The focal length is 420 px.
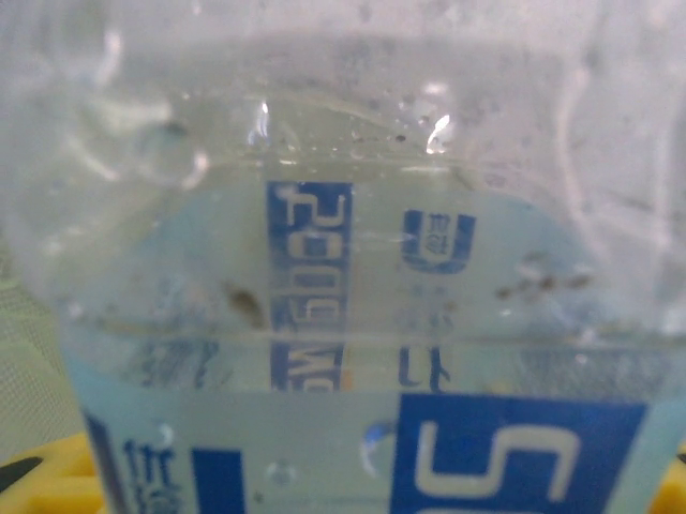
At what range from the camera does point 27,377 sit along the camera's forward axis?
0.610 feet

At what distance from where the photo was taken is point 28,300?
0.20 meters

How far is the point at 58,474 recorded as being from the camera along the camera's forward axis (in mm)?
61

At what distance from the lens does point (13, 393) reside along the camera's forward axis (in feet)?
0.58

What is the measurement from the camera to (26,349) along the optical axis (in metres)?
0.19

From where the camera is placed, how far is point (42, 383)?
0.20 m

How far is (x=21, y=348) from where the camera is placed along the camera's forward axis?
0.613 ft

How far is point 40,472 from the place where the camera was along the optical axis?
6.1cm

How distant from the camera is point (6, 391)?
172 mm
